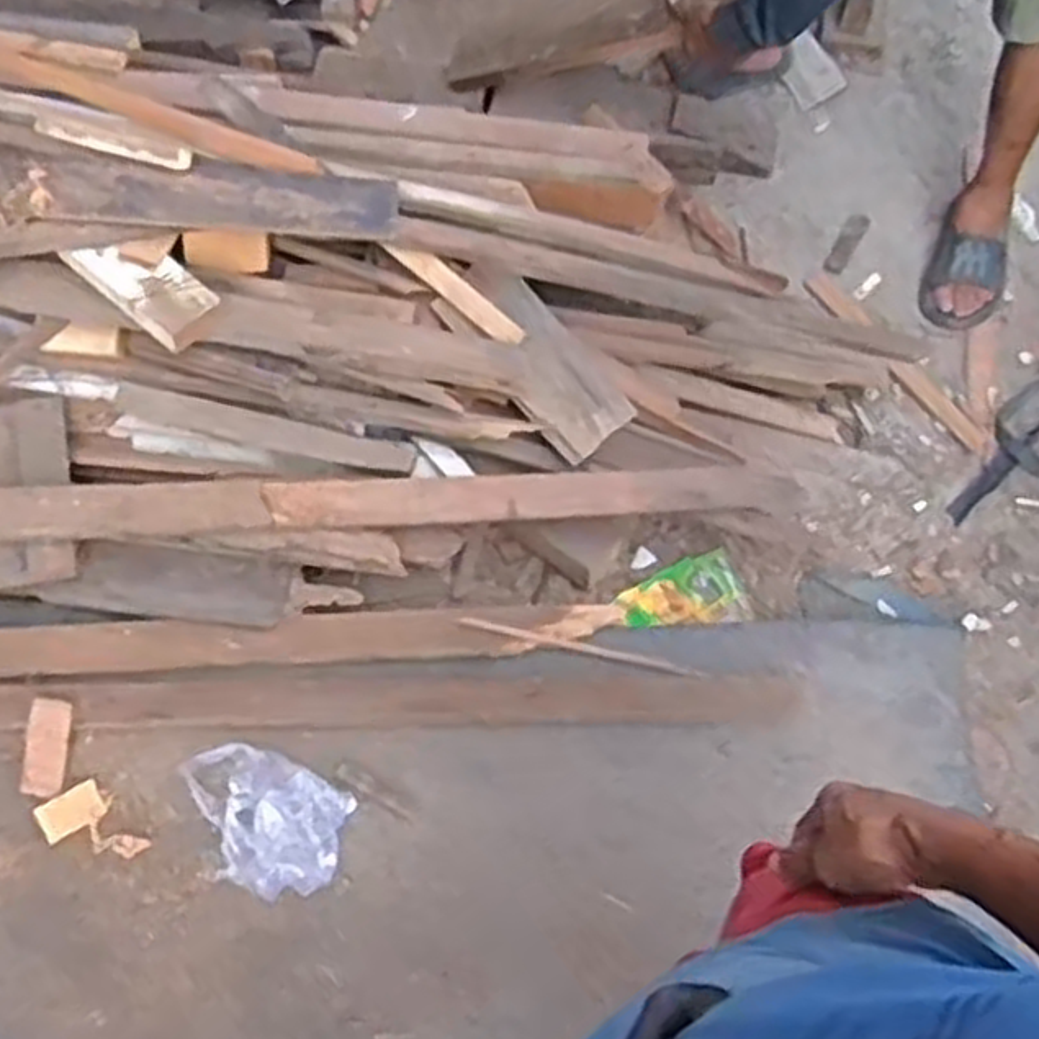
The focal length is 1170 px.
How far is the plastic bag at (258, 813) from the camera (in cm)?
139.1
